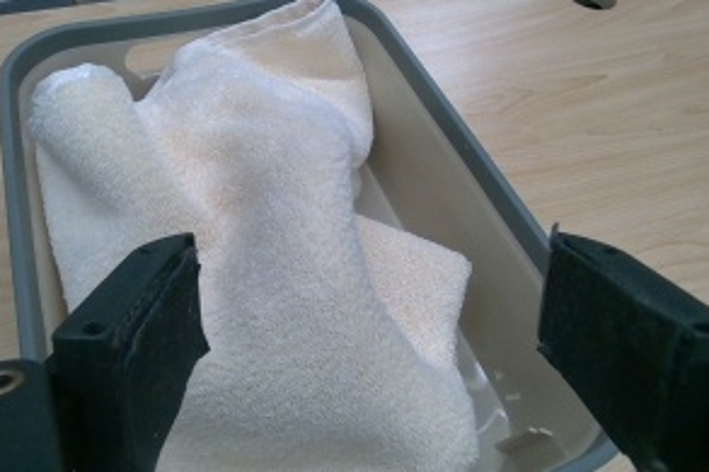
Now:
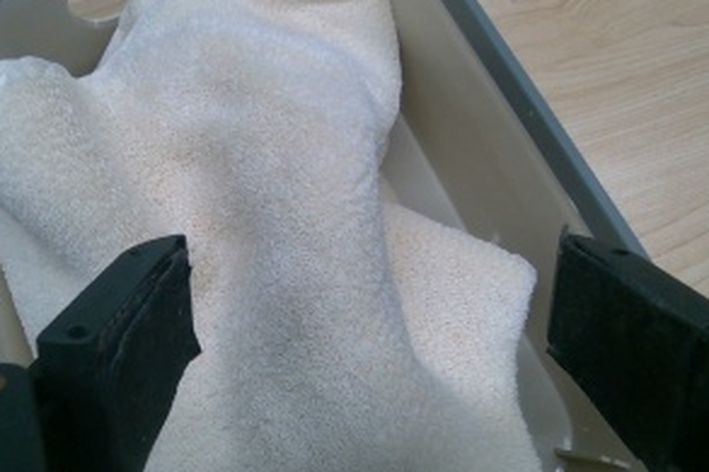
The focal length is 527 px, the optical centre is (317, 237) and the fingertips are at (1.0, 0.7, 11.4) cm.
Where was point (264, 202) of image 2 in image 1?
[265, 185]
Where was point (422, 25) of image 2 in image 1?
[390, 98]
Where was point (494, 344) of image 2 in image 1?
[437, 315]
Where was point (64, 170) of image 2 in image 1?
[121, 136]
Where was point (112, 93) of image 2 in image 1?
[153, 114]
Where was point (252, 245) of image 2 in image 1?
[252, 219]
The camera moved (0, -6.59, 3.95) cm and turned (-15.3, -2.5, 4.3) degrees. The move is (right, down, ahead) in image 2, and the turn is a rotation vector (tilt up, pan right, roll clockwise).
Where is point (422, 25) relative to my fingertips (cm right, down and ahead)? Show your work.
In image 1: (390, 98)
Lens distortion: small
Corrected for the turn = (390, 98) rotated by (15.3, 2.5, -4.3) degrees = (406, -77)
Parallax in y = -77 - 25 = -102 px
Pixels from centre = -77 - 237 = -314 px
Depth = (focal length * move down - pixels from centre * move ahead) / parallax = (527 * (-6.59) - (-314) * 3.95) / (-102) = (-3472.93 - (-1240.3)) / (-102) = -2232.63 / (-102) = 21.9 cm
Right of the camera = (x - centre x) * depth / focal length = (422 - 317) * 21.9 / 527 = 4.4 cm
Down from the camera = (y - centre y) * depth / focal length = (25 - 237) * 21.9 / 527 = -8.8 cm
Offset = (right, down, depth) - fingertips = (4.4, -8.8, 21.9) - (1.0, 0.7, 11.4) = (3.4, -9.5, 10.5) cm
Between the fingers? no
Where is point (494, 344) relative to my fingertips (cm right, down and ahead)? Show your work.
In image 1: (437, 315)
Lens distortion: small
Corrected for the turn = (437, 315) rotated by (15.3, 2.5, -4.3) degrees = (462, 163)
Parallax in y = 163 - 344 = -181 px
Pixels from centre = 163 - 237 = -74 px
Depth = (focal length * move down - pixels from centre * move ahead) / parallax = (527 * (-6.59) - (-74) * 3.95) / (-181) = (-3472.93 - (-292.3)) / (-181) = -3180.63 / (-181) = 17.6 cm
Right of the camera = (x - centre x) * depth / focal length = (494 - 317) * 17.6 / 527 = 5.9 cm
Down from the camera = (y - centre y) * depth / focal length = (344 - 237) * 17.6 / 527 = 3.6 cm
Offset = (right, down, depth) - fingertips = (5.9, 3.6, 17.6) - (1.0, 0.7, 11.4) = (4.9, 2.9, 6.2) cm
Between the fingers? no
